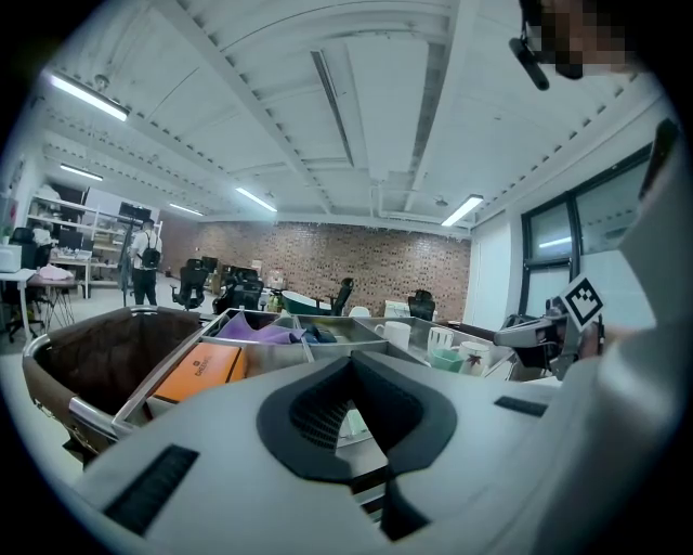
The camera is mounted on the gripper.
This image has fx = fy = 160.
<question>Seen from the camera, which is farther off, the spot at (386, 245) or the spot at (315, 164)?</question>
<answer>spot at (386, 245)</answer>
<question>Seen from the camera, which is farther off, the spot at (273, 166) or the spot at (356, 230)?</question>
<answer>spot at (356, 230)</answer>
<question>Seen from the camera, which is farther off, the spot at (384, 304) or the spot at (223, 334)?</question>
<answer>spot at (384, 304)</answer>
<question>Tell me how far into the scene the spot at (350, 195) sits, measured from the camera. Use metres.</question>
<answer>3.18</answer>
<question>Any idea how far the spot at (315, 164) is from the spot at (386, 245)? Use metres.</question>
<answer>2.18</answer>
